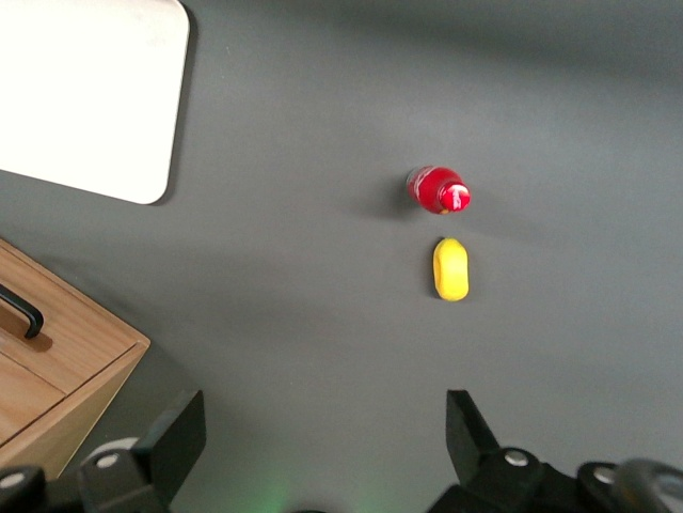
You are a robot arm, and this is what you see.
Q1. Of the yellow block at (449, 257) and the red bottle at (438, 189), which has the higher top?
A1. the red bottle

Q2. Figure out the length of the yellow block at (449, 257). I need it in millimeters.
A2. 81 mm

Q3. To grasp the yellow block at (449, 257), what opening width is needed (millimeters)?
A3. 42 mm

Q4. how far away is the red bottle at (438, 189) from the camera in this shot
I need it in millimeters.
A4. 395 mm

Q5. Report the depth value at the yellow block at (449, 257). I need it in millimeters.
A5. 529 mm

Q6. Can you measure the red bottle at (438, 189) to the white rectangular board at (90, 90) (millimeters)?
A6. 464 mm

